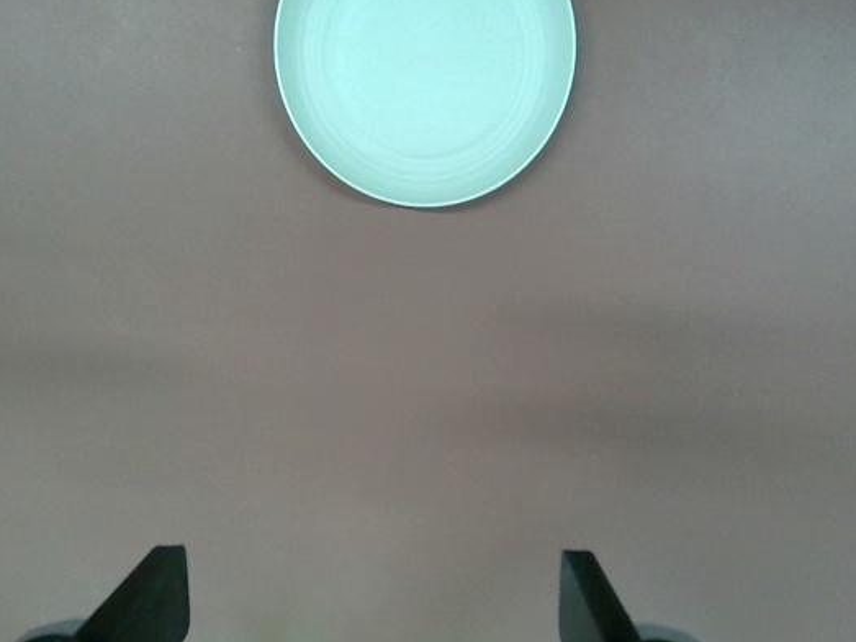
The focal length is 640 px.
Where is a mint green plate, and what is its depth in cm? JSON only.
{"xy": [426, 51], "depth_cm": 49.0}
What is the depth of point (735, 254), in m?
0.54
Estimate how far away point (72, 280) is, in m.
0.54
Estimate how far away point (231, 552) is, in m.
0.62
